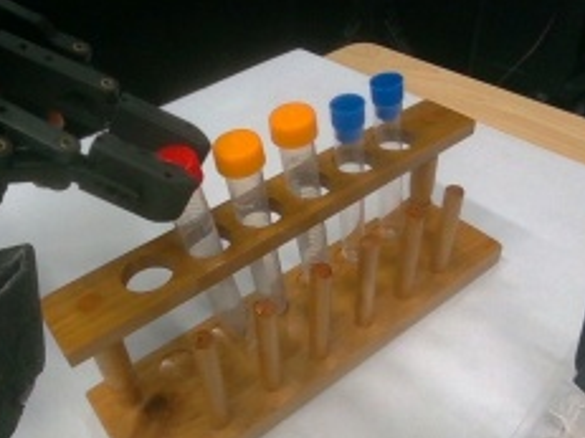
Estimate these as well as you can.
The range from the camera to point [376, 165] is 280 millimeters.
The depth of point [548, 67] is 1512 millimeters.
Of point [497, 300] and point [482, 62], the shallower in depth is point [497, 300].
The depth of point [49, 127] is 182 millimeters.
